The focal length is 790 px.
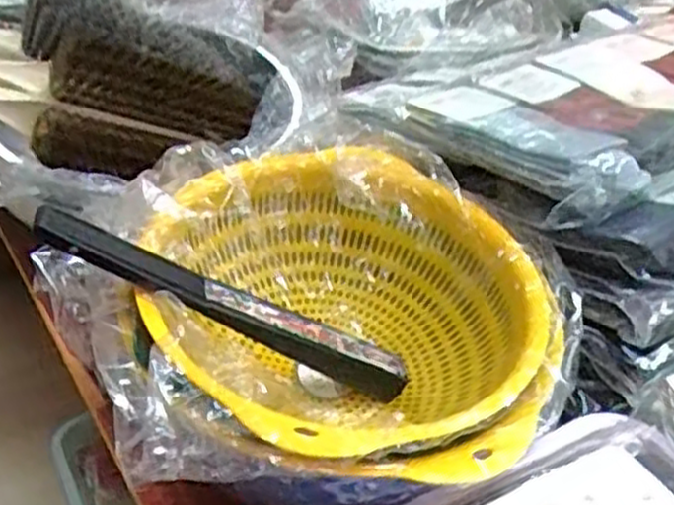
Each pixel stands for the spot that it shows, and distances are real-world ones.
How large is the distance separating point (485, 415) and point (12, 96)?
484 millimetres

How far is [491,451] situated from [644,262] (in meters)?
0.174

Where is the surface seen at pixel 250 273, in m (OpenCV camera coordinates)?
(-0.064, 0.016, 0.584)

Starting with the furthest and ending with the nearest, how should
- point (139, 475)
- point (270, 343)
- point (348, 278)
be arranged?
point (348, 278) > point (270, 343) > point (139, 475)

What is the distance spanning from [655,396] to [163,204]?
333mm

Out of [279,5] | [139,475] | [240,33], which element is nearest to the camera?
[139,475]

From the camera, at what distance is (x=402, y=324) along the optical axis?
0.599m

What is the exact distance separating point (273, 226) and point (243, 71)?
0.812ft

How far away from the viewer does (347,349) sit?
0.522 m

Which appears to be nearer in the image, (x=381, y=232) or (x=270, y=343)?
(x=270, y=343)

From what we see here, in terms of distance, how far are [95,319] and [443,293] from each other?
249 mm

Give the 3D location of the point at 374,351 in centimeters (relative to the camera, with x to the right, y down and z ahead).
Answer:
(2.6, 6.8, 54.3)

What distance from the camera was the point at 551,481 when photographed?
0.460m

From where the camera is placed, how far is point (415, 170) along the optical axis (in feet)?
1.916

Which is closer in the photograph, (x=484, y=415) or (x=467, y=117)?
(x=484, y=415)

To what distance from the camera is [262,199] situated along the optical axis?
582mm

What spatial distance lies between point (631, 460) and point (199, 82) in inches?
18.17

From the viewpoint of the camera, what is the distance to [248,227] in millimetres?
577

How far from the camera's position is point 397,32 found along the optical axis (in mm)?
1068

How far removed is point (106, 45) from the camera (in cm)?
65.7

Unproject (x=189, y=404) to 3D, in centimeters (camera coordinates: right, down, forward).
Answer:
(-7.5, 7.8, 40.4)

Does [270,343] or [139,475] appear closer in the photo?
[139,475]

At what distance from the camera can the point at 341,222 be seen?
60.7 centimetres
